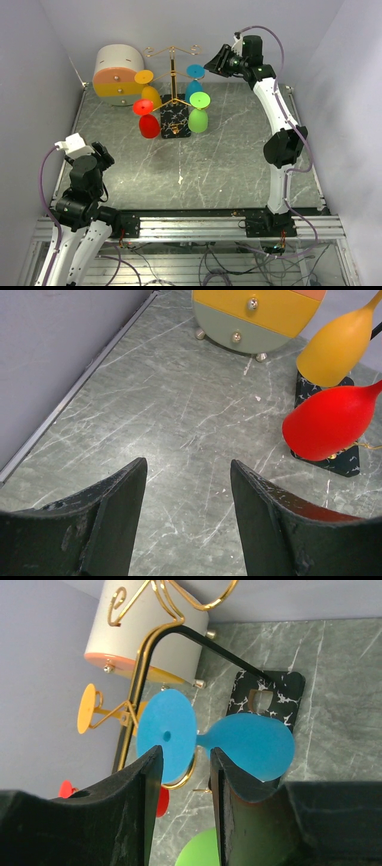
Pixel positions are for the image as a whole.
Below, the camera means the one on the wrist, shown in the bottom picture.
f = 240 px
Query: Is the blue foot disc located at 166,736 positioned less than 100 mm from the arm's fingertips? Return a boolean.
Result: True
